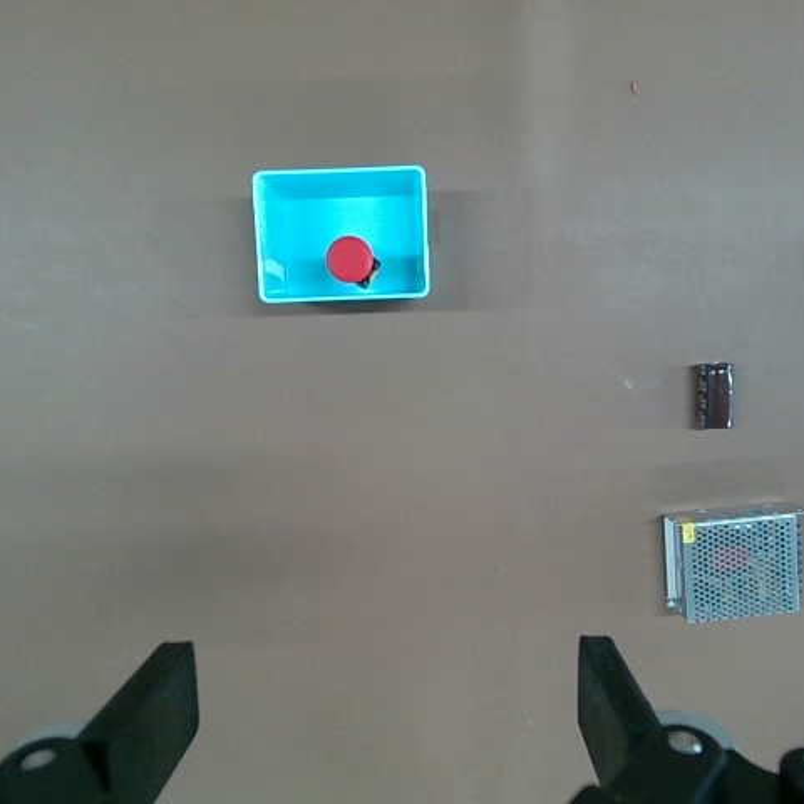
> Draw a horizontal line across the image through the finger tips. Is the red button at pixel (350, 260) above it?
Yes
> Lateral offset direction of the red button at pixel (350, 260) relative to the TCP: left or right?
Left
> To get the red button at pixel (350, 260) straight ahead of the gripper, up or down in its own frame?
Up
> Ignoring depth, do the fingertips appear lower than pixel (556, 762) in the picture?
No
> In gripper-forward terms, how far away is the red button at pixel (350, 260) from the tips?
38.9 cm
